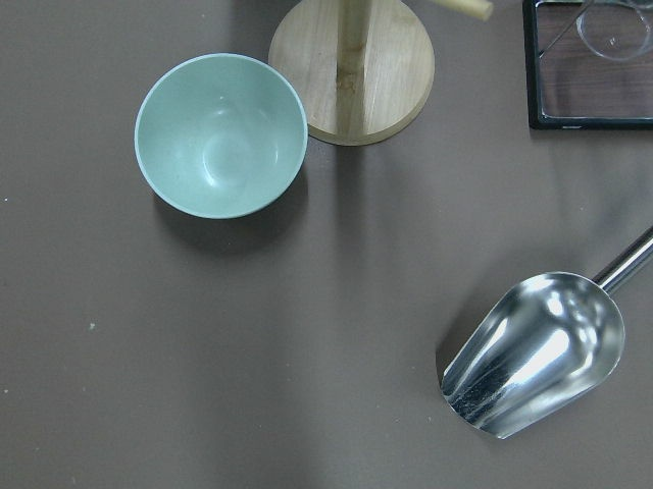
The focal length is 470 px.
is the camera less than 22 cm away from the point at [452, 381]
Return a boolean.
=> False
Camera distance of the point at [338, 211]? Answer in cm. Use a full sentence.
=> By my estimate, the point at [338, 211] is 41.7 cm from the camera.
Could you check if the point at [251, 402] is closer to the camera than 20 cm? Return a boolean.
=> False
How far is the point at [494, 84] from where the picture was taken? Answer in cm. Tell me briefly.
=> The point at [494, 84] sits 43.4 cm from the camera.
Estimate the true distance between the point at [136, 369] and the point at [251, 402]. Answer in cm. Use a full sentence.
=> The actual distance between the point at [136, 369] and the point at [251, 402] is close to 10.2 cm.
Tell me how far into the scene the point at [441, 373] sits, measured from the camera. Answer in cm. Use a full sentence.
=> Along the camera's viewing axis, the point at [441, 373] is 39.8 cm out.
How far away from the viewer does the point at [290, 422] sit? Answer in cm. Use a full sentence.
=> The photo places the point at [290, 422] at a depth of 39.3 cm.
